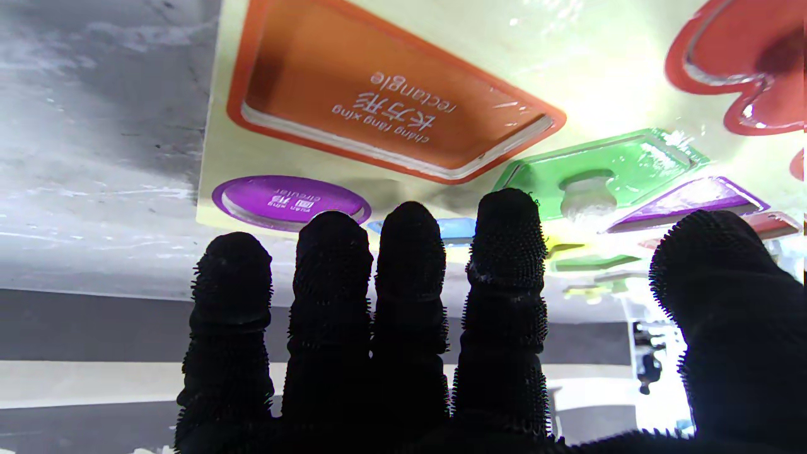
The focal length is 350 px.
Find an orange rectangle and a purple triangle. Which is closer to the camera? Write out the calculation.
Orange rectangle: at (392, 106), depth ≈ 6.8 cm
Purple triangle: at (687, 198), depth ≈ 11.0 cm
Compare the depths: 6.8 < 11.0
Answer: orange rectangle
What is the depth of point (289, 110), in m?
0.069
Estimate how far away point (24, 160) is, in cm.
9.4
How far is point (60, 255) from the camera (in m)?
0.197
